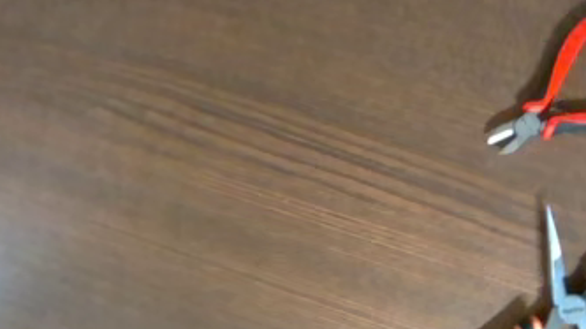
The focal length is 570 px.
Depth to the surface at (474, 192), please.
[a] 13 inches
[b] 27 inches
a
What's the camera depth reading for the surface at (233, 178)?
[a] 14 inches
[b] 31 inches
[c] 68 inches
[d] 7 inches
a
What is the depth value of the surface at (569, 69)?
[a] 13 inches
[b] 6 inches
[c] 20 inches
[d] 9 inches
a
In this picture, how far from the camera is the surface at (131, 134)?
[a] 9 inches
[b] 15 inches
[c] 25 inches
b
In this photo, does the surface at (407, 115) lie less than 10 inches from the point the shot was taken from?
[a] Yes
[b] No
b
